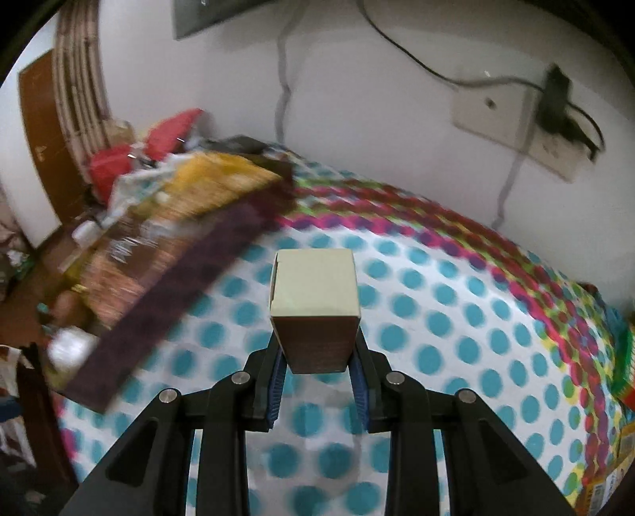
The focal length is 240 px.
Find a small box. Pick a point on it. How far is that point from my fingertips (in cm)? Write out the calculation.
Where the fingertips would meet: at (319, 337), depth ≈ 12.9 cm
Small box: at (314, 301), depth ≈ 7.5 cm
Ahead = object depth - fingertip depth = 7.5 - 12.9 = -5.4 cm
Right of the fingertips ≈ -0.2 cm
Down from the fingertips ≈ -2.7 cm
Straight-line distance = sqrt(ahead^2 + right^2 + down^2) = sqrt((-5.4)^2 + (-0.2)^2 + (-2.7)^2) = 6.0 cm
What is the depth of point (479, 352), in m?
0.16
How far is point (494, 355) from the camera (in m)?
0.15
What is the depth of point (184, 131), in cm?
48.3
